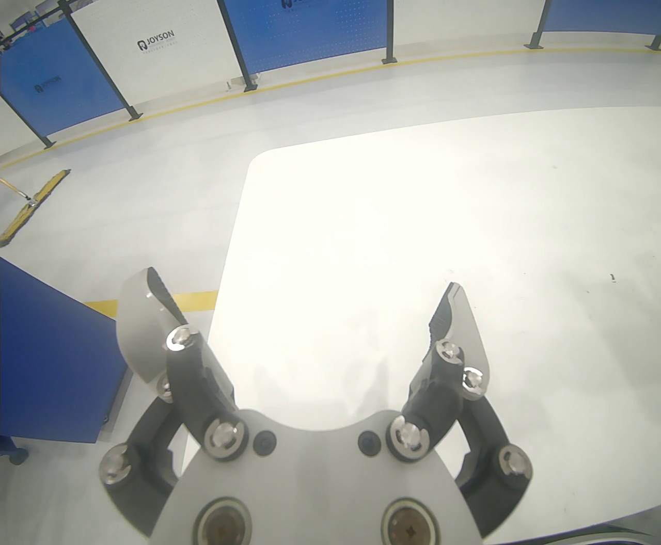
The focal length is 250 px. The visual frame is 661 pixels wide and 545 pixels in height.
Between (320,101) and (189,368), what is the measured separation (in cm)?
251.7

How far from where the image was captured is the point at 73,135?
2850 mm

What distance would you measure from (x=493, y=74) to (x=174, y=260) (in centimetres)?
277.5

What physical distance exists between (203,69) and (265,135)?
1297mm

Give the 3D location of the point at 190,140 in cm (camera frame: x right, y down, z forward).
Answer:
(-115.0, -115.9, 211.8)

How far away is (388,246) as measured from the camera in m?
0.331

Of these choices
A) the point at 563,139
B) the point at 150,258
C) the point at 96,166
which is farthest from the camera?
the point at 96,166

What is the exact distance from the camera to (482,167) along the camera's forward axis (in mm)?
390

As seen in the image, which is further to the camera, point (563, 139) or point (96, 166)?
point (96, 166)

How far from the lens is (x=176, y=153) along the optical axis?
203.6 cm

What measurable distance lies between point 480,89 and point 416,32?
899mm

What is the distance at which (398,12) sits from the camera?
196.1 centimetres

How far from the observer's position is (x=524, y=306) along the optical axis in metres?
0.258

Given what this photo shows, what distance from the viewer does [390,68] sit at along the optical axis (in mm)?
2238

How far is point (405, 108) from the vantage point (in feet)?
5.927

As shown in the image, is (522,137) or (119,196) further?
(119,196)

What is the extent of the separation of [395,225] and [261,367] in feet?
0.835

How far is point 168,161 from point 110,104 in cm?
160.9

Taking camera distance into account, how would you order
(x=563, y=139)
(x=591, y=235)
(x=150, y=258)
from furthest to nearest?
(x=150, y=258)
(x=563, y=139)
(x=591, y=235)

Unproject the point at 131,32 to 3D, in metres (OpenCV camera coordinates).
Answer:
(-1.743, -2.202, 2.022)

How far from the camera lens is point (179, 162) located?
6.365 ft

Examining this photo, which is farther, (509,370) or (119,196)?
(119,196)

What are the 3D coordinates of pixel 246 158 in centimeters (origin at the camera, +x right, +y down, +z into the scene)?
(-55.0, -83.0, 178.4)
